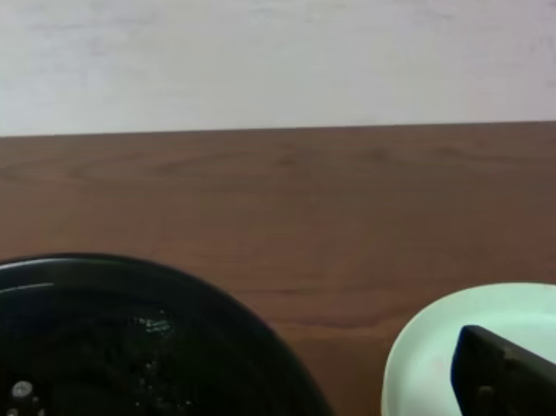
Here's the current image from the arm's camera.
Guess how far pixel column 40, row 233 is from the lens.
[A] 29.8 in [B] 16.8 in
B
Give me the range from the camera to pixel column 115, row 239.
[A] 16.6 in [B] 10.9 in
A
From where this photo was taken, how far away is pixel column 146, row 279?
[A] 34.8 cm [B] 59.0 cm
A
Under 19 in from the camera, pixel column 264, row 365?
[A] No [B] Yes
B
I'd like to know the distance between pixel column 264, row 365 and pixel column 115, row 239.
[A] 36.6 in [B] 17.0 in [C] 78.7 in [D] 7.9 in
D
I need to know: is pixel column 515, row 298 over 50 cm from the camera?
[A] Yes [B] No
B
